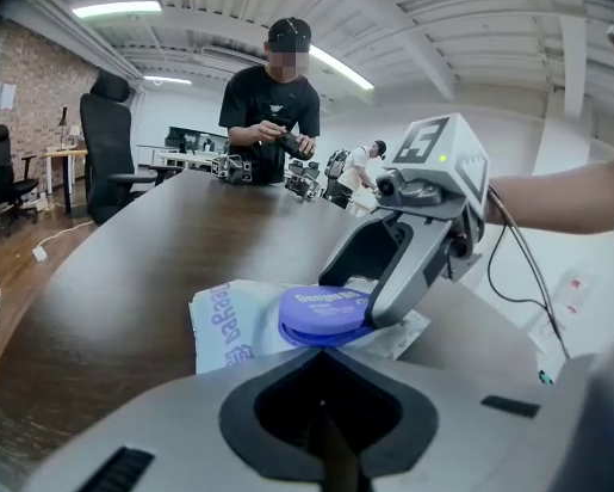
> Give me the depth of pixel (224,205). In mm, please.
410 mm.
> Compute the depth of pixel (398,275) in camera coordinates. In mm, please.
116 mm.
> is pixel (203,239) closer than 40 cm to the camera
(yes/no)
Yes.
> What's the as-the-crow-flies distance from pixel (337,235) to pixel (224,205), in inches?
11.5 in.
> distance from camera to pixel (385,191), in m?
0.168 m.
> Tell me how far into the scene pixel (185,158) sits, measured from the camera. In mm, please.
1443 mm.
